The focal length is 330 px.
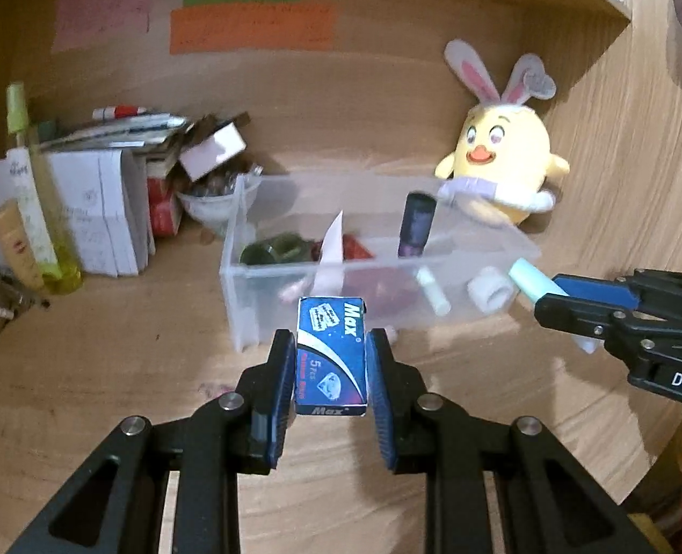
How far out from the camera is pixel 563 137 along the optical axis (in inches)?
14.56

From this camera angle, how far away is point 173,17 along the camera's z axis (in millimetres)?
268

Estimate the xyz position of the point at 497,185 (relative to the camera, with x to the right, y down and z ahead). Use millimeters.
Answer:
(193, -109, 361)

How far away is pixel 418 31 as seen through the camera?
1.175 ft

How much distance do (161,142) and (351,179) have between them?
197 mm

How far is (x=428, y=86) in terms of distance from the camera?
41.5 cm

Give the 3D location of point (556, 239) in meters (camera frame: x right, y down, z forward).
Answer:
(0.331, -0.053, 0.427)

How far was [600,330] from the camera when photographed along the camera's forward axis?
12.2cm

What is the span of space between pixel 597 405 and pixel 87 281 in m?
0.51

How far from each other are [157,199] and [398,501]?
0.35m

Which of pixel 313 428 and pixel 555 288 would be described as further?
pixel 313 428

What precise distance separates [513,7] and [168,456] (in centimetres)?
64.0

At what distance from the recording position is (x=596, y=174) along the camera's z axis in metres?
0.33

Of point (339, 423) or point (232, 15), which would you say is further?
point (232, 15)

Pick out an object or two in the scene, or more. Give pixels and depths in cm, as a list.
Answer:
- blue box (331, 356): 12.4 cm

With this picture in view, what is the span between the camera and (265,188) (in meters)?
0.33

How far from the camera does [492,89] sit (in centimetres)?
39.0

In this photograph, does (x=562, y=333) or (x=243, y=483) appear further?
(x=562, y=333)
